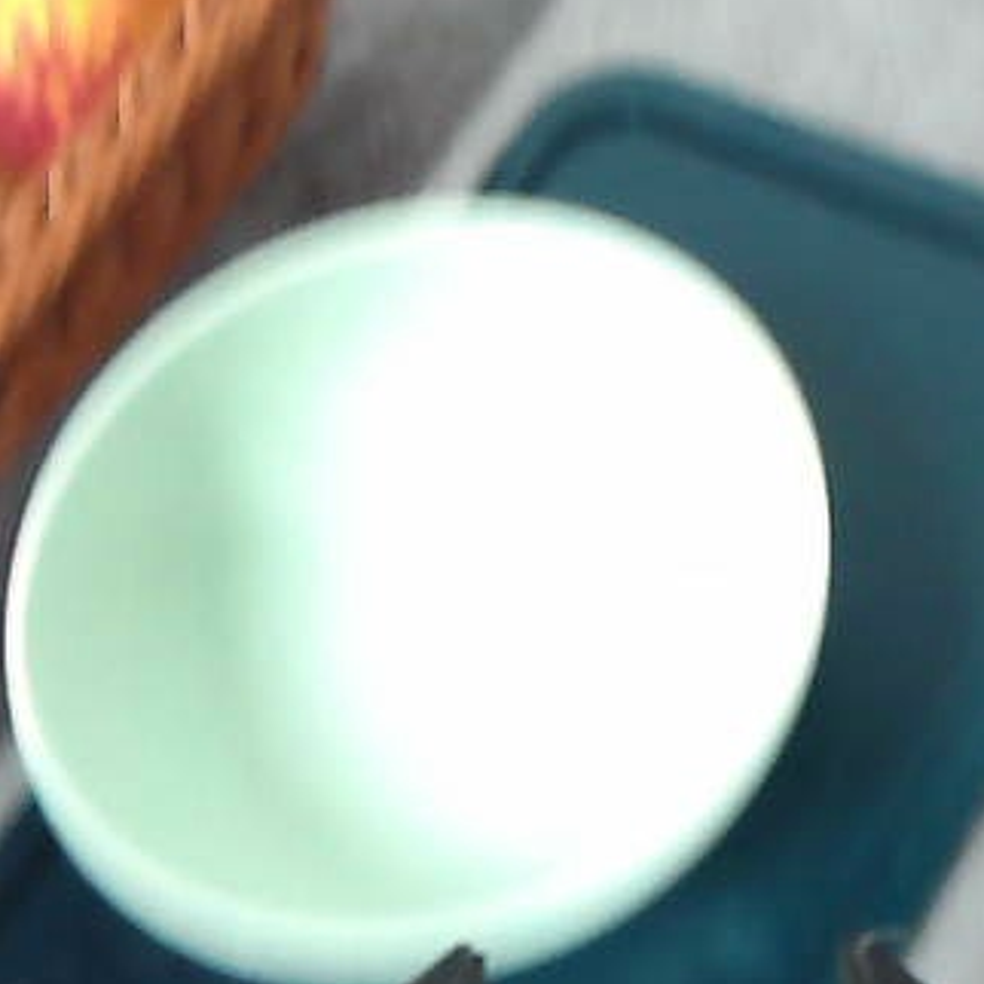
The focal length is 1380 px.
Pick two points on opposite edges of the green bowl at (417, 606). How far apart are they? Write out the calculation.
Actual size: about 13.0 cm
Opposite edges: (10, 595), (823, 595)
Size in the image = 823 - 10 = 813 px
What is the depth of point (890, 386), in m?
0.283
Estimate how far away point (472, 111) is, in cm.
32.7
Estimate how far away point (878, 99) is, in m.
0.312
